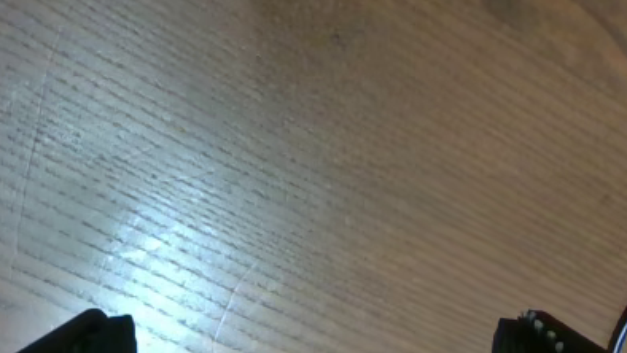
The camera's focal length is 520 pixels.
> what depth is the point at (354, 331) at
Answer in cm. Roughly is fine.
Around 23 cm.
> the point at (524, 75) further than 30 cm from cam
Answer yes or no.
No.
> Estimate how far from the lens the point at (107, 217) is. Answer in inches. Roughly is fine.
Around 8 in.
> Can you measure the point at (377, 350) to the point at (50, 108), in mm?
Around 165 mm.
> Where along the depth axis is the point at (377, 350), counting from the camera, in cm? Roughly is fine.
Around 23 cm.
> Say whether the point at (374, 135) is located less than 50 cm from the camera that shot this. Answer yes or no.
Yes.
